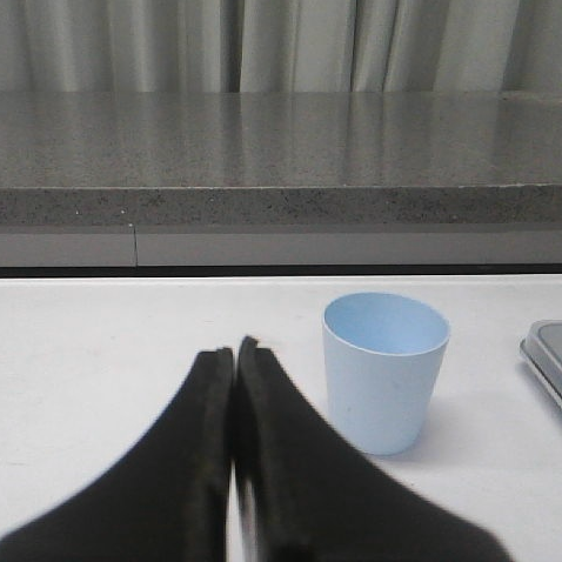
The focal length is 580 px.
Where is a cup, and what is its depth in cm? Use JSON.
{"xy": [386, 339], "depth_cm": 38.9}
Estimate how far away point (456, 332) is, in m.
0.492
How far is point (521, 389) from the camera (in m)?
0.419
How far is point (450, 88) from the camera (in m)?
1.173
